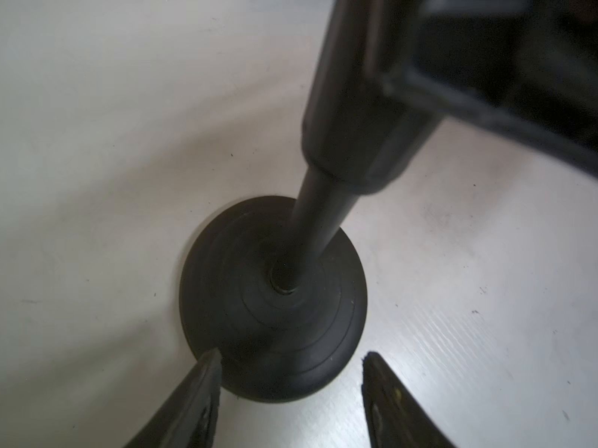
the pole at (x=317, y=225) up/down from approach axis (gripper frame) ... up by 51 mm
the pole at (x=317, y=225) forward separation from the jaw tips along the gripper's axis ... 9 mm
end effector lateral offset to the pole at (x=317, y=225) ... right by 8 mm
